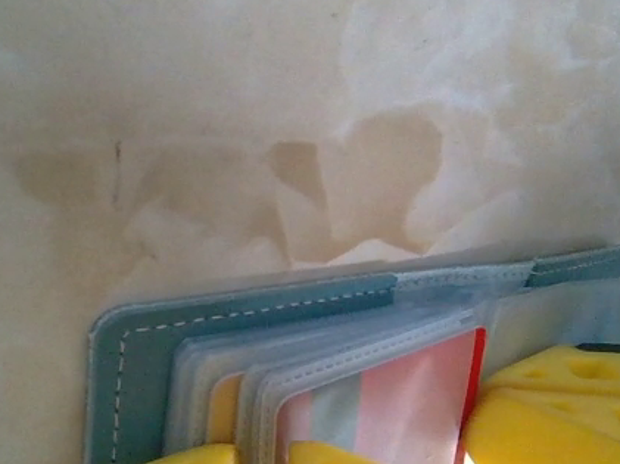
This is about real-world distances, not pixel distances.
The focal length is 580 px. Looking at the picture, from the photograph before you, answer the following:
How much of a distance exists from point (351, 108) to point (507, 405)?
0.070 m

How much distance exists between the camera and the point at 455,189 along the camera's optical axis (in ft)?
0.390

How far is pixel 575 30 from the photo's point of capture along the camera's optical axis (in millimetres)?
127

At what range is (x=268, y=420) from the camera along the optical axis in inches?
3.41

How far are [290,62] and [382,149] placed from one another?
0.083 ft

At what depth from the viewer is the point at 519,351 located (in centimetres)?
14.0

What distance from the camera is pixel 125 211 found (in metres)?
0.074

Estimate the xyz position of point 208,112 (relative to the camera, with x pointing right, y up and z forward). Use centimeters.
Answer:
(-1.4, 1.6, 7.8)

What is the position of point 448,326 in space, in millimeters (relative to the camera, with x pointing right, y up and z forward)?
(27, -18, 115)

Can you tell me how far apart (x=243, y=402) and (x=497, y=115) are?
0.075m

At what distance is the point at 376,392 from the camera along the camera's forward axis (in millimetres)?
105

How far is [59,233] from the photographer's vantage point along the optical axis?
0.227ft

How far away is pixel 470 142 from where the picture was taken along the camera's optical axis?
117 mm

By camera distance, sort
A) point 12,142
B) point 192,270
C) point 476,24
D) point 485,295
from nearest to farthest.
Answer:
point 12,142 → point 192,270 → point 476,24 → point 485,295

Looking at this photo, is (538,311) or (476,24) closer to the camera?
(476,24)

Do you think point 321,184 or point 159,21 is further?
point 321,184

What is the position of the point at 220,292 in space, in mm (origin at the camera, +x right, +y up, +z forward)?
(-14, -9, 89)

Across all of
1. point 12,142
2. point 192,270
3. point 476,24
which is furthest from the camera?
point 476,24

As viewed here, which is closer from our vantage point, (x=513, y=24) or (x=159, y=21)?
(x=159, y=21)

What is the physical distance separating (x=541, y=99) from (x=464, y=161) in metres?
0.025

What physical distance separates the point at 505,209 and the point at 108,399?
94 millimetres

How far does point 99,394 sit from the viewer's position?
7.9 centimetres
